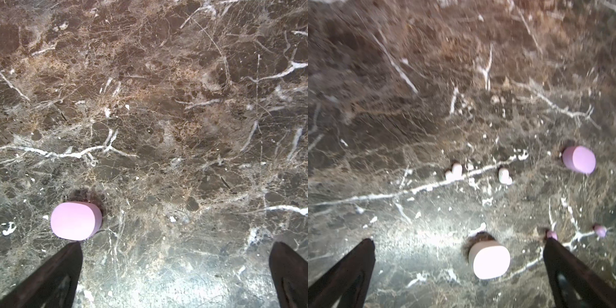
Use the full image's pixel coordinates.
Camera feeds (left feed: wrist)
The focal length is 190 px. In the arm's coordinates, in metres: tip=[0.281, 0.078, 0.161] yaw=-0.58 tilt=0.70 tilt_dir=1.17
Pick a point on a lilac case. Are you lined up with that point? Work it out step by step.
Lilac case: at (76, 220)
Spot straight below the gripper: (190, 213)
Offset right in the image ≈ -0.137 m
Offset up in the image ≈ -0.005 m
Image right, in the arm's axes = (cos(yaw), sin(yaw)) = (cos(-0.58), sin(-0.58)) = (0.836, -0.548)
Image up, in the arm's axes = (-sin(yaw), cos(yaw)) = (0.548, 0.836)
Move = offset right × image right + offset up × image up = -0.137 × (0.836, -0.548) + (-0.005) × (0.548, 0.836) = (-0.117, 0.071) m
Target = tip + move = (0.281, 0.078) + (-0.117, 0.071) = (0.164, 0.149) m
Length of the move = √((-0.117)² + 0.071²) = 0.137 m
Lined up (within 0.02 m)? 0.137 ≥ 0.02, so no
